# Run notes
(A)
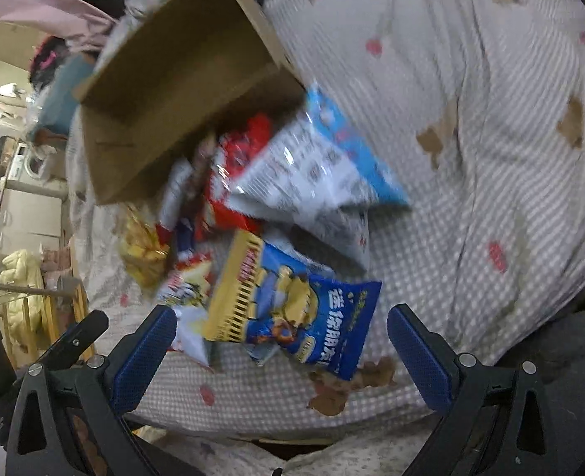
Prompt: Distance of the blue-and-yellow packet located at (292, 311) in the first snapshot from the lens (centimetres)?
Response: I'd say 16.3 cm.

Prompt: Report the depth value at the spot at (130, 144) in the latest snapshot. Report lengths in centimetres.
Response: About 32.8 cm.

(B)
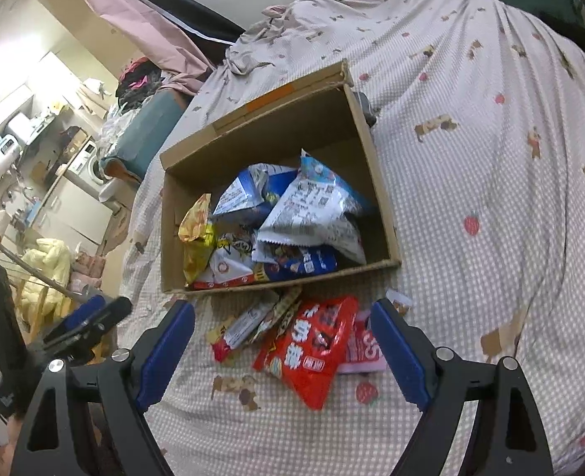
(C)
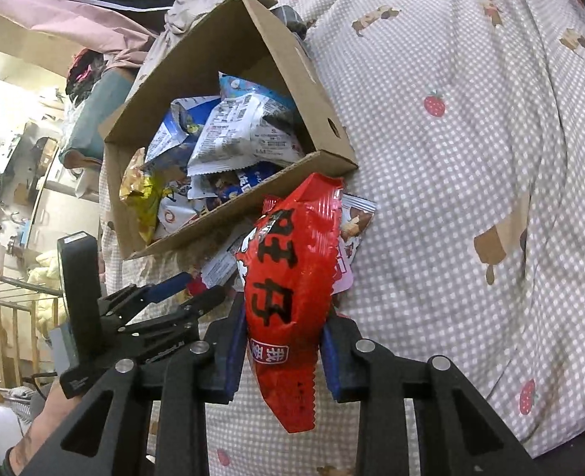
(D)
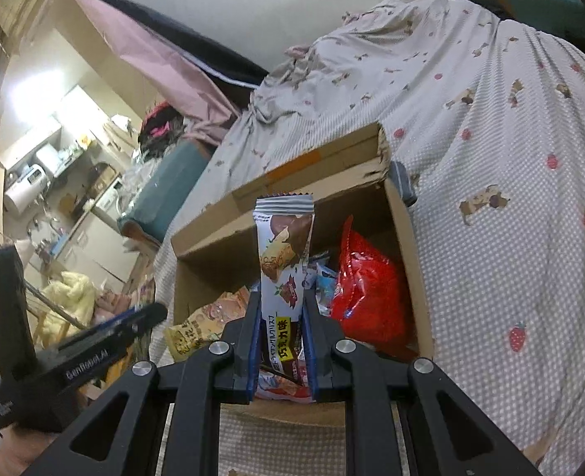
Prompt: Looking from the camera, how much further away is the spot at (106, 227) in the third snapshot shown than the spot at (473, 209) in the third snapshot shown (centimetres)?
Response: The spot at (106, 227) in the third snapshot shown is farther by 30.8 cm.

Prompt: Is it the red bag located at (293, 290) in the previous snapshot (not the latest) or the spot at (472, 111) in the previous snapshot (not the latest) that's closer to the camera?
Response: The red bag located at (293, 290) in the previous snapshot (not the latest) sits closer.

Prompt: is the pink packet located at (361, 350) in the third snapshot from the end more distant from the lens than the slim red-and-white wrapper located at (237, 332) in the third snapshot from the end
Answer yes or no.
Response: No

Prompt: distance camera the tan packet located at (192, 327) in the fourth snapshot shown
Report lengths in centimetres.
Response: Roughly 23.5 cm.

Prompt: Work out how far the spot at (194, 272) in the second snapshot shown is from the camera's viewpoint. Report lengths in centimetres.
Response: I'd estimate 31.2 cm.

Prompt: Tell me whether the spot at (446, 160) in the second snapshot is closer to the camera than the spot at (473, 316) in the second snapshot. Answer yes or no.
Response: No

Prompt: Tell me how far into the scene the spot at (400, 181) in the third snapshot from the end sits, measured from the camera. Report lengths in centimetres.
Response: I'd estimate 30.3 cm.

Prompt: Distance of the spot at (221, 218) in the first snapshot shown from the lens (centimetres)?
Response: About 20.5 cm from the camera.

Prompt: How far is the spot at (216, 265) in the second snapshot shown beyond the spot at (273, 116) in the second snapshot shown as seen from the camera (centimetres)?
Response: Something like 3.9 cm.

